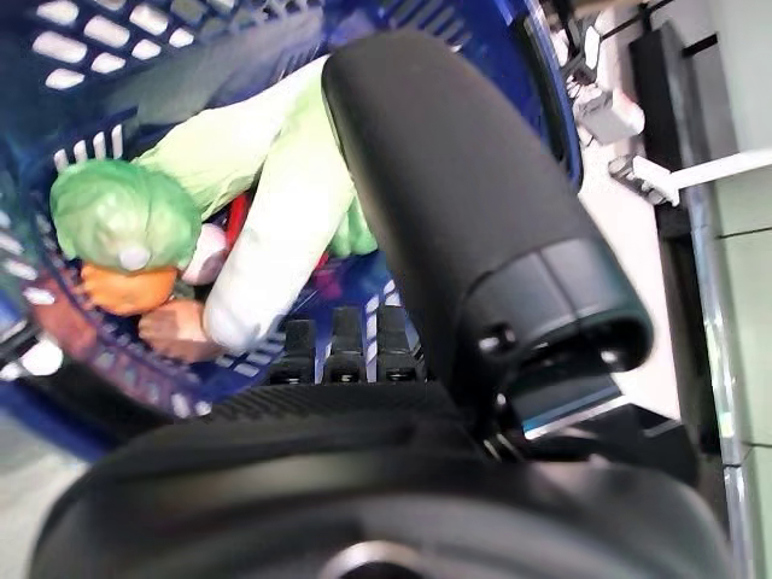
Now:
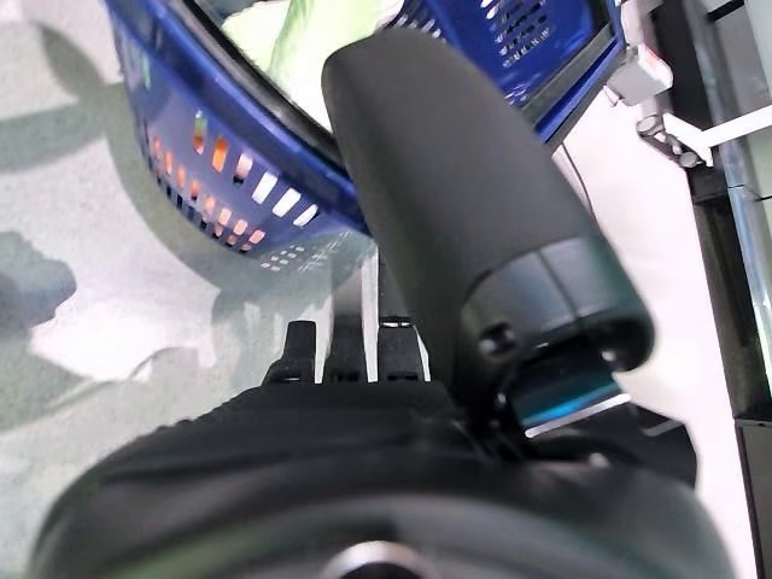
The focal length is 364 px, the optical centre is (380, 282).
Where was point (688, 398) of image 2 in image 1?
hidden
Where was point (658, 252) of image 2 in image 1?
hidden
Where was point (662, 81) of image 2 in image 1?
[635, 126]
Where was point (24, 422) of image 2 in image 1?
out of view
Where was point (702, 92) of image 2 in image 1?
[673, 130]
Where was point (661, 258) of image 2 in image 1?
hidden
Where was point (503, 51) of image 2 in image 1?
hidden
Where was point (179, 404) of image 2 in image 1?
hidden
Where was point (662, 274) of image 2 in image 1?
hidden
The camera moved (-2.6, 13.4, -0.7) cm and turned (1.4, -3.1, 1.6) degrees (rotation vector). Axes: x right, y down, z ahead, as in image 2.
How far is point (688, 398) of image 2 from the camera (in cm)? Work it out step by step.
In image 1: hidden, so can't triangulate
Depth ≈ 104.4 cm
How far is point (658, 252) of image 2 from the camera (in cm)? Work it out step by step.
In image 1: hidden, so can't triangulate
Depth ≈ 104.4 cm
